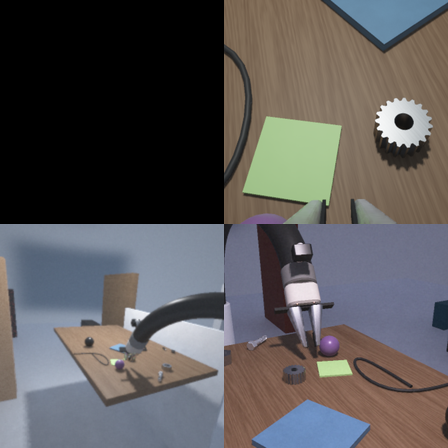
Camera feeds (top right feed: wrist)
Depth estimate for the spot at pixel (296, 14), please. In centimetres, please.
around 28.7cm

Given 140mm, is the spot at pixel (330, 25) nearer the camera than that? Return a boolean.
false

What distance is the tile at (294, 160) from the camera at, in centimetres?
around 20.5cm

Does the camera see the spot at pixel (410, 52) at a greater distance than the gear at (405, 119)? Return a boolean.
true

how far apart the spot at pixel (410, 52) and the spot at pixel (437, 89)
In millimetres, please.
around 44mm

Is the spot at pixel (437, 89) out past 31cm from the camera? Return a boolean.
false

